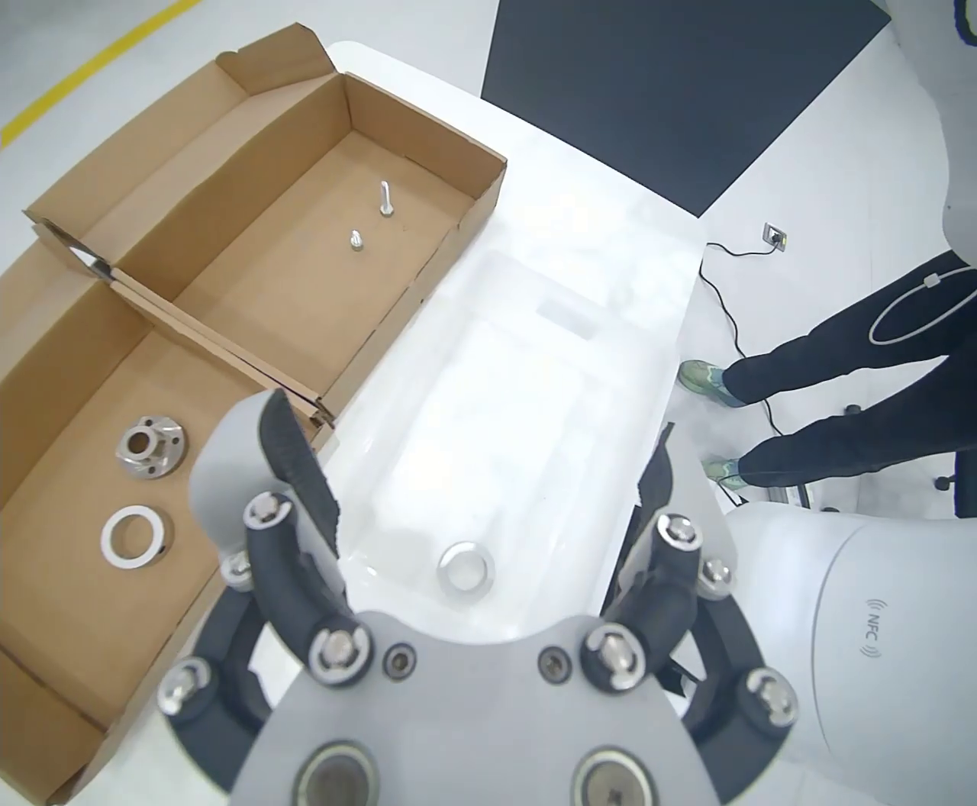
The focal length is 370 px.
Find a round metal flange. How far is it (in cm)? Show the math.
Location: (150, 449)
Endpoints: (126, 470), (179, 424)
Size in pixels = sqrt((179 - 126)^2 + (470 - 424)^2) = 70 px
Actual size ≈ 5.4 cm
Distance from the camera = focal length * actual size / size in pixels = 370 * 5.4 / 70 = 28.5 cm
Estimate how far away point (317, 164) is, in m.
0.417
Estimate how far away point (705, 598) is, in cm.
7.6
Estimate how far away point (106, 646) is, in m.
0.262
